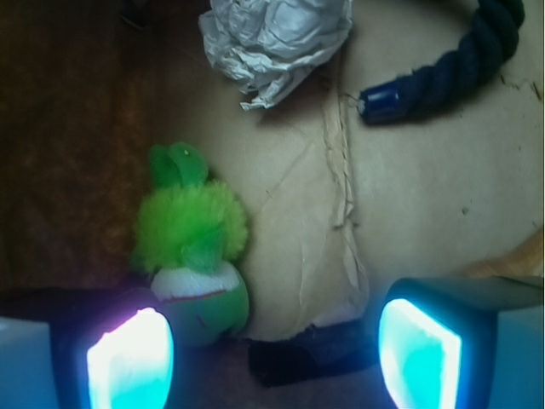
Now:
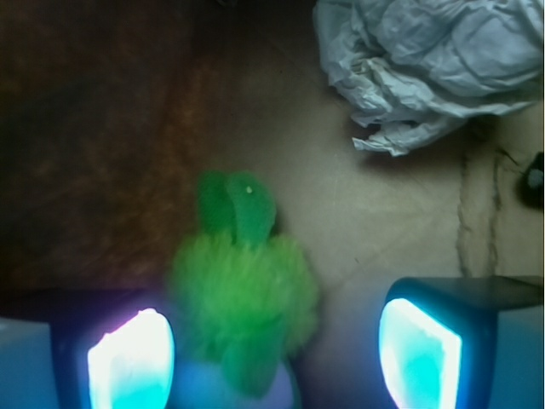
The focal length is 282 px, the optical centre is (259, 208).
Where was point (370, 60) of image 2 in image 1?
[233, 48]
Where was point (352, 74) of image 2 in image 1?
[222, 58]
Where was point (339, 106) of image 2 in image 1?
[235, 87]
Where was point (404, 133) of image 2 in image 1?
[267, 91]
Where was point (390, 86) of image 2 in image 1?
[246, 61]
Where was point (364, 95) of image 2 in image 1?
[233, 70]
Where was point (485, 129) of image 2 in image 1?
[329, 81]
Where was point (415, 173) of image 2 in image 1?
[293, 122]
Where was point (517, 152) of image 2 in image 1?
[355, 92]
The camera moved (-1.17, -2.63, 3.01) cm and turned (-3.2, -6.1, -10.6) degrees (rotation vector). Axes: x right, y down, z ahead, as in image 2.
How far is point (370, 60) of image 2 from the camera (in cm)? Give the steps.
In image 1: (233, 48)
Lens distortion: small
With the camera's turn undone = (233, 48) rotated by (3.2, 6.1, 10.6) degrees = (295, 27)
Parallax in x = 295 − 370 = -75 px
Pixels from centre = 295 − 259 = 36 px
Depth = (focal length × move right − pixels from centre × move ahead) ÷ parallax = (282 × (-1.17) − 36 × 3.01) ÷ (-75) = (-329.94 − 108.36) ÷ (-75) = -438.3 ÷ (-75) = 5.8 cm
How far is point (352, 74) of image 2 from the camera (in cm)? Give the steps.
In image 1: (222, 58)
Lens distortion: small
With the camera's turn undone = (222, 58) rotated by (3.2, 6.1, 10.6) degrees = (282, 36)
Parallax in x = 282 − 352 = -70 px
Pixels from centre = 282 − 259 = 23 px
Depth = (focal length × move right − pixels from centre × move ahead) ÷ parallax = (282 × (-1.17) − 23 × 3.01) ÷ (-70) = (-329.94 − 69.23) ÷ (-70) = -399.17 ÷ (-70) = 5.7 cm
